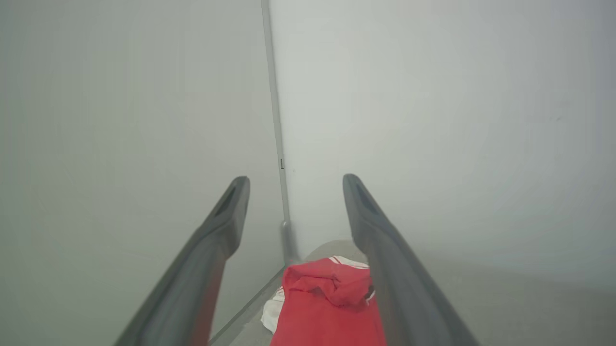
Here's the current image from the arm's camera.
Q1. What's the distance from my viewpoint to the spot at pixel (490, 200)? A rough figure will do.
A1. 53 cm

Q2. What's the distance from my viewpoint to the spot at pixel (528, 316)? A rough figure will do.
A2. 30 cm

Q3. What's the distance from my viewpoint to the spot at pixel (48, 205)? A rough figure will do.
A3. 33 cm

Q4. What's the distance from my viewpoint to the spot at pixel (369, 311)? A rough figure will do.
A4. 27 cm

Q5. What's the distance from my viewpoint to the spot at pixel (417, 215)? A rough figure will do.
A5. 62 cm

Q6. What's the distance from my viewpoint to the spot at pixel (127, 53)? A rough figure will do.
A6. 40 cm

